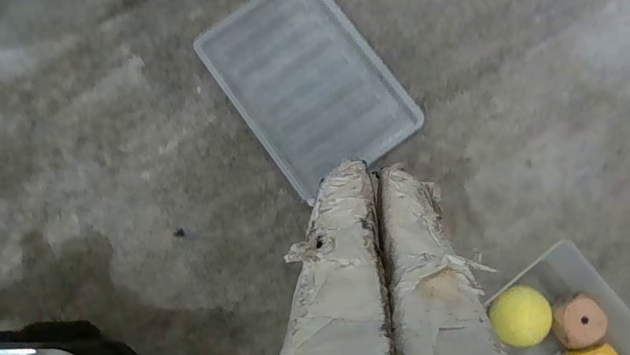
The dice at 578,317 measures 5.4 cm across.
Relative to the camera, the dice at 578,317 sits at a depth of 53.5 cm.
